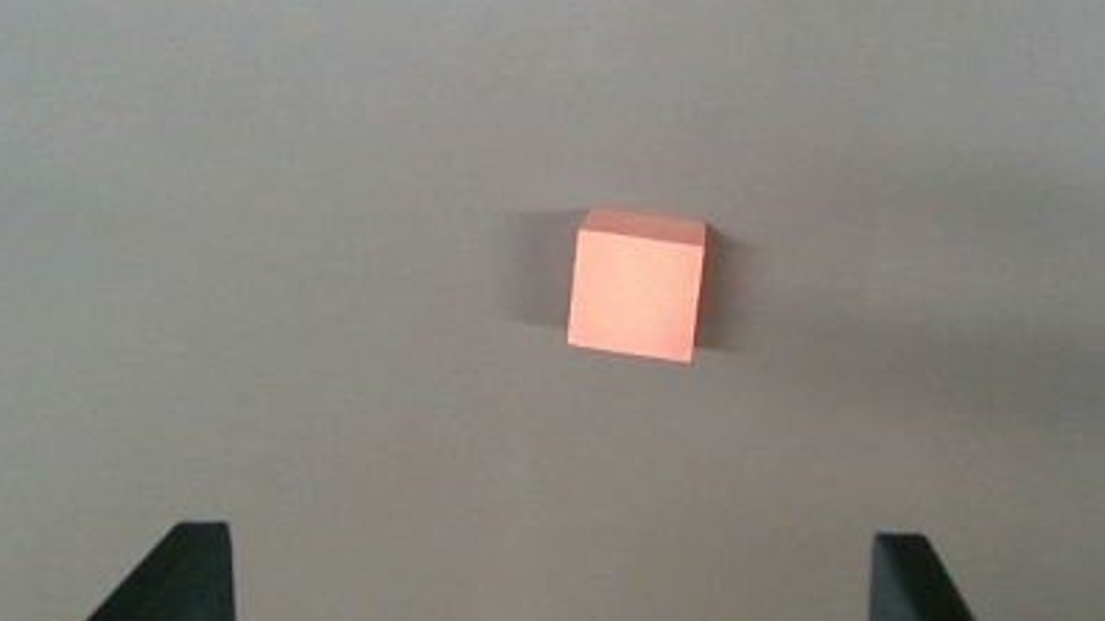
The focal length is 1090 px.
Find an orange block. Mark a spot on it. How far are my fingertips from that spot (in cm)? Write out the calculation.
Where the fingertips would meet: at (553, 589), depth ≈ 16.4 cm
Orange block: at (642, 264), depth ≈ 52.8 cm
Forward = object depth - fingertip depth = 52.8 - 16.4 = 36.4 cm
Right of the fingertips ≈ 2.0 cm
Down from the fingertips ≈ -2.1 cm
Total distance = √(forward² + right² + down²) = √(36.4² + 2.0² + (-2.1)²) = 36.5 cm
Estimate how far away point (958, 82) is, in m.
0.56
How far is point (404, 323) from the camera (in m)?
0.60
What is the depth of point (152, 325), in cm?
61.5
